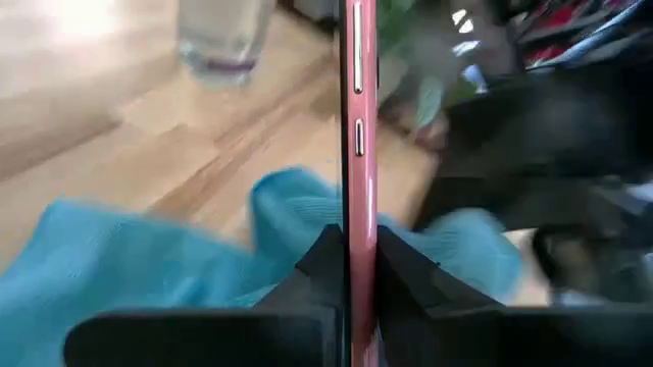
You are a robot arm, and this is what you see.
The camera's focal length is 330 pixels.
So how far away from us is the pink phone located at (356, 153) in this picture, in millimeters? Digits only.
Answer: 84
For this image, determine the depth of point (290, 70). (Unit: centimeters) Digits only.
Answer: 41.0
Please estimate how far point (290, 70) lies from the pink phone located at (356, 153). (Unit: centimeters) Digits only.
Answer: 35.8
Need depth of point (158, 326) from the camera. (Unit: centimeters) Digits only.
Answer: 3.5
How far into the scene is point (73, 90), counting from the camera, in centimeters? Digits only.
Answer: 25.3
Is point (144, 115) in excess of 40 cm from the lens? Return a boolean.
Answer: False
